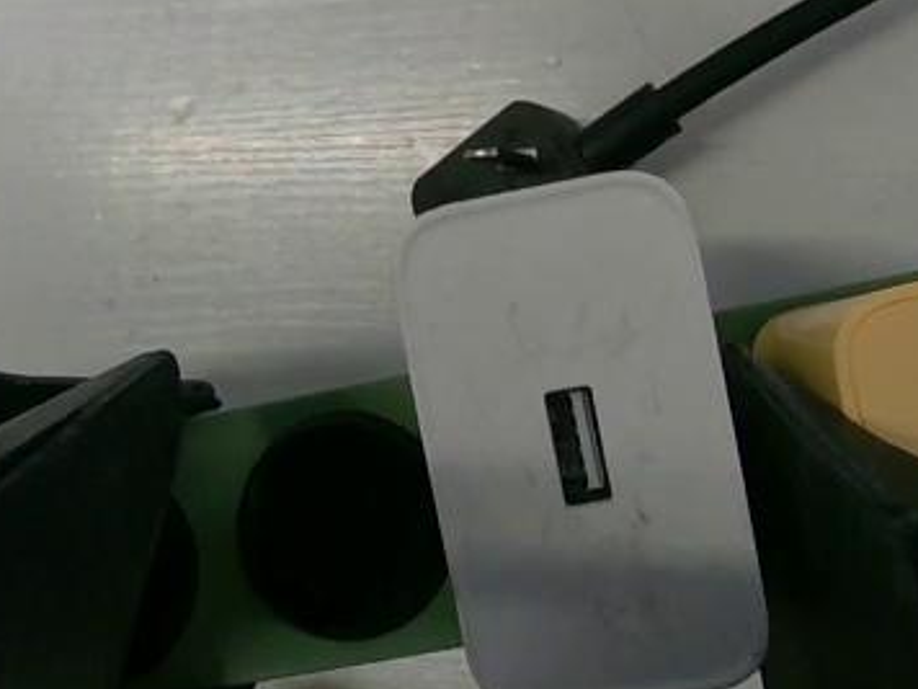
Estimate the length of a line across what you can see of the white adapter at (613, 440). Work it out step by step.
Actual size ≈ 3.4 cm
Edge pixels: (431, 475), (730, 419)
Size in the image = √((730 - 431)² + (475 - 419)²) = 304 px
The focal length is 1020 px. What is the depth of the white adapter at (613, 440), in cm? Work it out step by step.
Distance = focal length × actual size / size in the image = 1020 × 3.4 / 304 = 11.4 cm
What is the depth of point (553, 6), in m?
0.212
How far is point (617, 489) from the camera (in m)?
0.113
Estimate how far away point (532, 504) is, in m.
0.114
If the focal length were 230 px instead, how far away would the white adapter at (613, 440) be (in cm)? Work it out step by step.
Distance = focal length × actual size / size in the image = 230 × 3.4 / 304 = 2.6 cm
